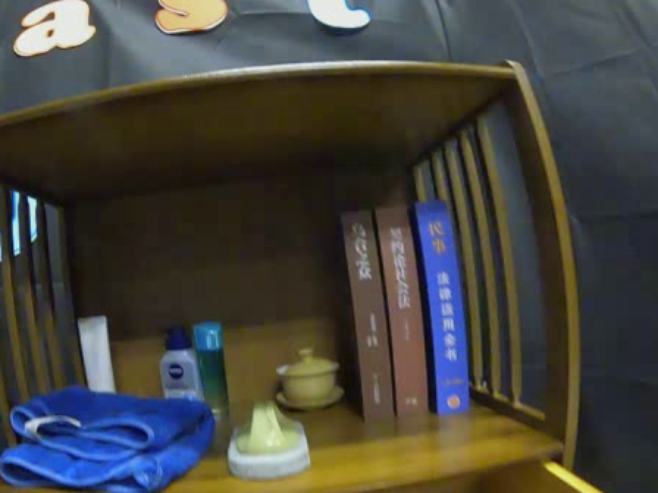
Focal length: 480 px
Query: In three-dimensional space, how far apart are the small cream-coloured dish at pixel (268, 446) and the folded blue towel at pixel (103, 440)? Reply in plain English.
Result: Measured in 3D, the distance from the small cream-coloured dish at pixel (268, 446) to the folded blue towel at pixel (103, 440) is 5.9 inches.
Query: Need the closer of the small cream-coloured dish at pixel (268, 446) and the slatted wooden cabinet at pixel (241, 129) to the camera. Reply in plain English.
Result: Between the small cream-coloured dish at pixel (268, 446) and the slatted wooden cabinet at pixel (241, 129), the one that comes first in depth is the small cream-coloured dish.
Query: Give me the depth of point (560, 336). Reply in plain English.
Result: In camera coordinates, point (560, 336) has a depth of 14.5 inches.
